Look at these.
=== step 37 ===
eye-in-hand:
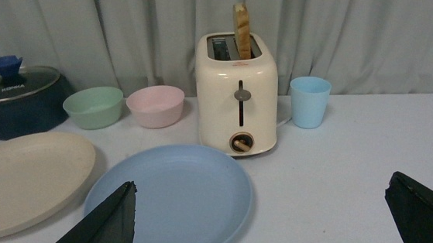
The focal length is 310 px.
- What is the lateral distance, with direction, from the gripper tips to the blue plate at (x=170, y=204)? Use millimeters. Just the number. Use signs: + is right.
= -86
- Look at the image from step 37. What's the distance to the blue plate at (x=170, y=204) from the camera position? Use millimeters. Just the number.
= 437
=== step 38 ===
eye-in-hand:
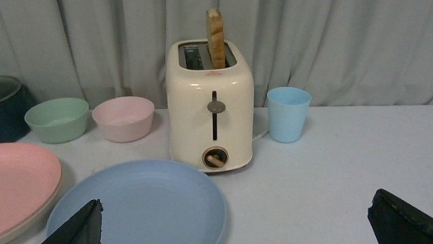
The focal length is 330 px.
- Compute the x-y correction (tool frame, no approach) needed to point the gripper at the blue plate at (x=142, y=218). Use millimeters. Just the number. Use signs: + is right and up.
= [-81, -258]
